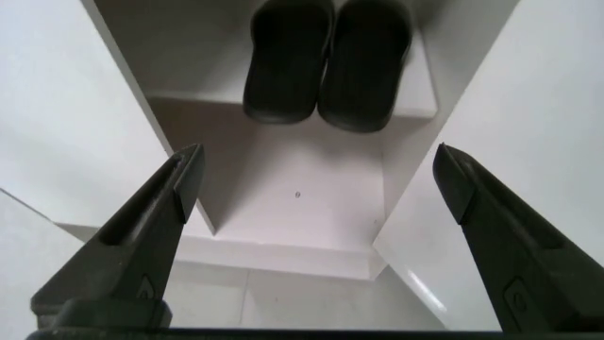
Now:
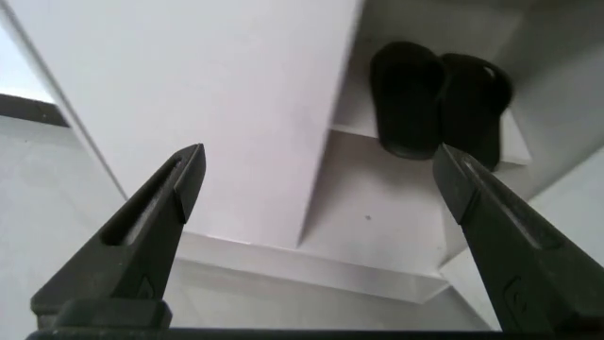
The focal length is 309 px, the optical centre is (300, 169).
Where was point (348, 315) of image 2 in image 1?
[293, 300]
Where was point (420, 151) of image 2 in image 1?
[291, 113]
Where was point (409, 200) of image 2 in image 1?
[346, 171]
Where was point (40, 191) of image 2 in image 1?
out of view
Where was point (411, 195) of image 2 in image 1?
[349, 166]
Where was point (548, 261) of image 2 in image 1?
on the gripper
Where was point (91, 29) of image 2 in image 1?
out of view
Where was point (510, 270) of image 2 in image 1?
on the gripper
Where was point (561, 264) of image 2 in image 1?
on the gripper
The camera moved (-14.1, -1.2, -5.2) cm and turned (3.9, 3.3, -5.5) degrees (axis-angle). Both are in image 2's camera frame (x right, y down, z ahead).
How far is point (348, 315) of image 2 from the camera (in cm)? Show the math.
In image 1: (293, 300)
Lens distortion: small
Without the rotation = (293, 300) rotated by (-3.9, -3.3, 5.5) degrees = (261, 324)
Parallax in x = 261 - 348 = -87 px
Pixels from centre = 261 - 300 = -39 px
Depth = (focal length × move right - pixels from centre × move ahead) / parallax = (309 × (-14.1) - (-39) × (-5.2)) / (-87) = (-4356.9 - 202.8) / (-87) = -4559.7 / (-87) = 52.4 cm
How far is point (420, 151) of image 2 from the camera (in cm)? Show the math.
In image 1: (291, 113)
Lens distortion: small
Without the rotation = (291, 113) rotated by (-3.9, -3.3, 5.5) degrees = (278, 133)
Parallax in x = 278 - 420 = -142 px
Pixels from centre = 278 - 300 = -22 px
Depth = (focal length × move right - pixels from centre × move ahead) / parallax = (309 × (-14.1) - (-22) × (-5.2)) / (-142) = (-4356.9 - 114.4) / (-142) = -4471.3 / (-142) = 31.5 cm
